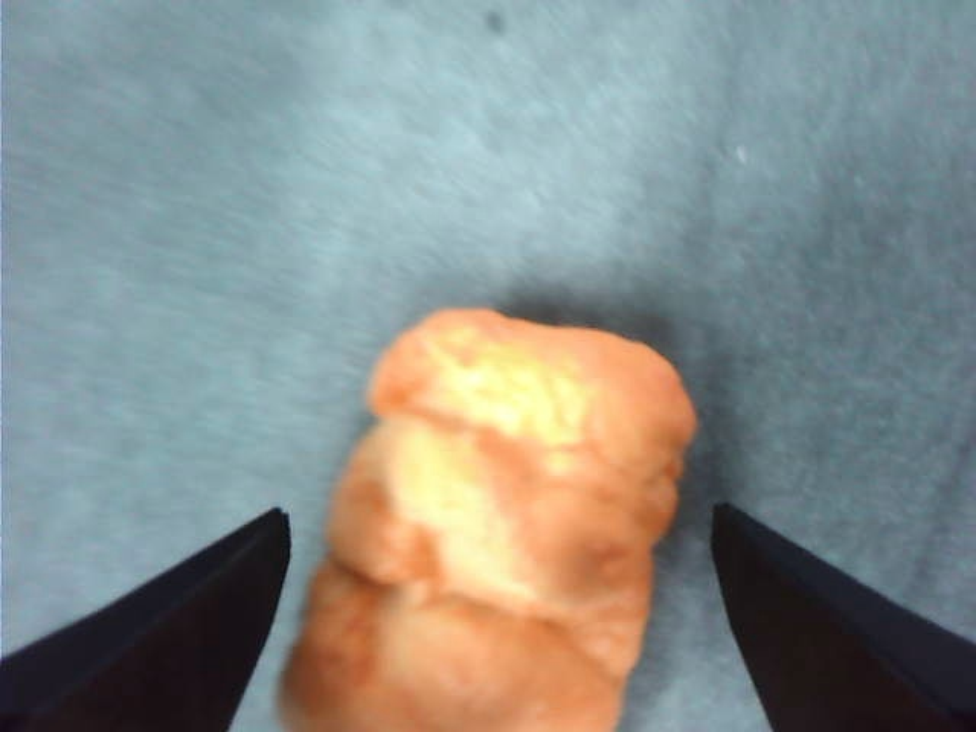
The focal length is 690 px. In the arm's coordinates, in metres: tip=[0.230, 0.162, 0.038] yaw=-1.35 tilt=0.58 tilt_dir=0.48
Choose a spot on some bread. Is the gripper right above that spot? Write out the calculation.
Bread: pixel (504, 536)
Where the gripper would land: (505, 528)
Gap right in the picture ≈ 0.003 m
Gap up in the picture ≈ 0.000 m
Picture right, in the arm's axes = (cos(yaw), sin(yaw)) = (cos(-1.35), sin(-1.35)) = (0.219, -0.976)
Picture up, in the arm's axes = (-sin(yaw), cos(yaw)) = (0.976, 0.219)
Move = gap right × picture right + gap up × picture up = 0.003 × (0.219, -0.976) + 0.000 × (0.976, 0.219) = (0.001, -0.003) m
Target = tip + move = (0.230, 0.162) + (0.001, -0.003) = (0.231, 0.159) m
Distance to move = √(0.001² + (-0.003)²) = 0.003 m
Lined up (within 0.02 m)? 0.003 < 0.02, so yes
